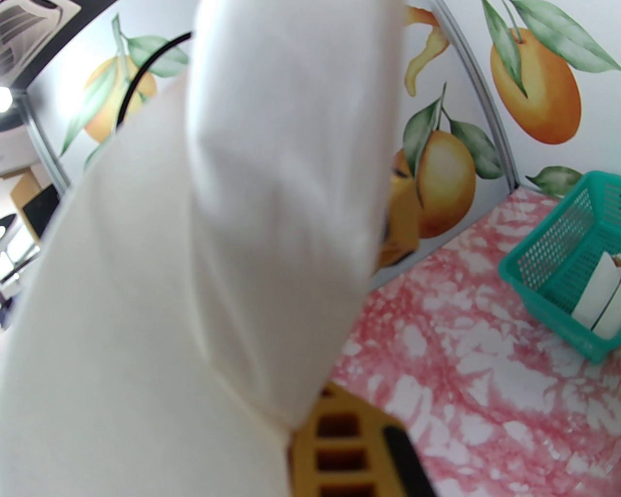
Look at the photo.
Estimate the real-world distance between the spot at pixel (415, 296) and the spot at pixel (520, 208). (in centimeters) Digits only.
35.7
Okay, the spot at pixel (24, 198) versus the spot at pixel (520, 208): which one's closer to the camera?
spot at pixel (520, 208)
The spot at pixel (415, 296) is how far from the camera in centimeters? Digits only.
63.2
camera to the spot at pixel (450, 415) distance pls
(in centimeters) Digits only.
36.1
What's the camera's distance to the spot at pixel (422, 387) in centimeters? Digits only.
43.5
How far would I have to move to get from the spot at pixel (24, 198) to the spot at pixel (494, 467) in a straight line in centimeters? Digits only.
498.9
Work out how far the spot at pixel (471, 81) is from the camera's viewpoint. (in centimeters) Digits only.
65.8
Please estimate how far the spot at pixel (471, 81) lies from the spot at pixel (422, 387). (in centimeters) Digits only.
71.9
